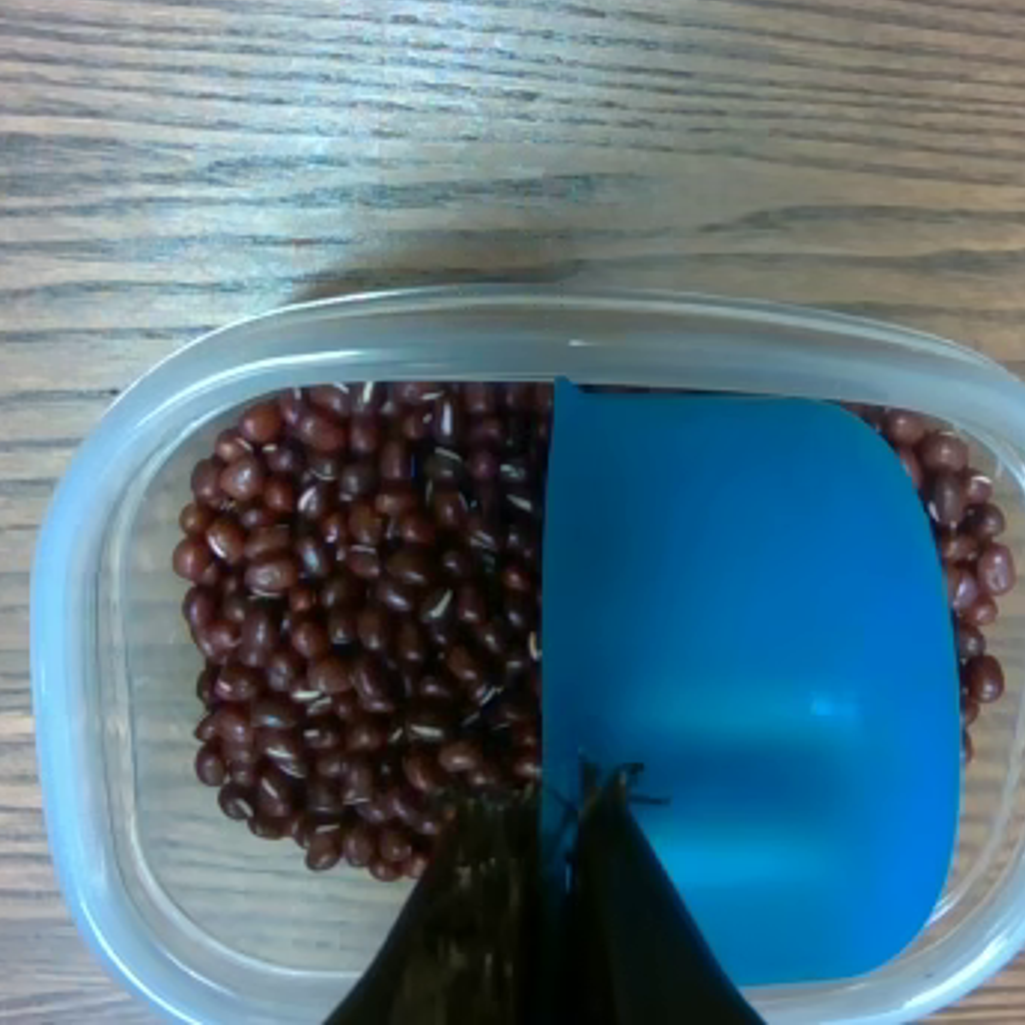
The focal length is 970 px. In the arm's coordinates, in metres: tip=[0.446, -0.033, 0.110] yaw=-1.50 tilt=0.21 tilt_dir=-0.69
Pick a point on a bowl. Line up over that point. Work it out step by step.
Bowl: pixel (290, 931)
Spot straight below the gripper: (513, 594)
Error right in the image ~ -0.051 m
Error up in the image ~ -0.105 m
Image right, in the arm's axes = (cos(yaw), sin(yaw)) = (cos(-1.50), sin(-1.50)) = (0.071, -0.997)
Image up, in the arm's axes = (-sin(yaw), cos(yaw)) = (0.997, 0.071)
Move = error right * image right + error up * image up = -0.051 * (0.071, -0.997) + (-0.105) * (0.997, 0.071) = (-0.108, 0.043) m
Goal = tip + move = (0.446, -0.033) + (-0.108, 0.043) = (0.338, 0.010) m
Distance to move = sqrt((-0.108)**2 + 0.043**2) = 0.116 m
Lined up before the move (within 0.02 m)? 0.116 >= 0.02, so no
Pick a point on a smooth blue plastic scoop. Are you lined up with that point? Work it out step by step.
Smooth blue plastic scoop: pixel (746, 609)
Spot straight below the gripper: (513, 594)
Error right in the image ~ 0.027 m
Error up in the image ~ 0.010 m
Image right, in the arm's axes = (cos(yaw), sin(yaw)) = (cos(-1.50), sin(-1.50)) = (0.071, -0.997)
Image up, in the arm's axes = (-sin(yaw), cos(yaw)) = (0.997, 0.071)
Move = error right * image right + error up * image up = 0.027 * (0.071, -0.997) + 0.010 * (0.997, 0.071) = (0.012, -0.026) m
Goal = tip + move = (0.446, -0.033) + (0.012, -0.026) = (0.458, -0.059) m
Distance to move = sqrt(0.012**2 + (-0.026)**2) = 0.029 m
Lined up (within 0.02 m)? 0.029 >= 0.02, so no
